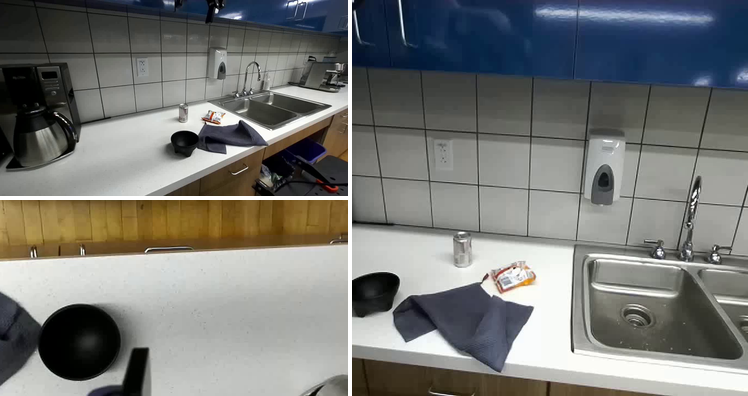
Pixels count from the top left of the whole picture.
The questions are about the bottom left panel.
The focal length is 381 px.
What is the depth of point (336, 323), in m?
0.780
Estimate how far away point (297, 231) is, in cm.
161.2
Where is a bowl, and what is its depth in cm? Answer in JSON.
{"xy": [79, 342], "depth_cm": 61.6}
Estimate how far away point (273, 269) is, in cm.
70.3
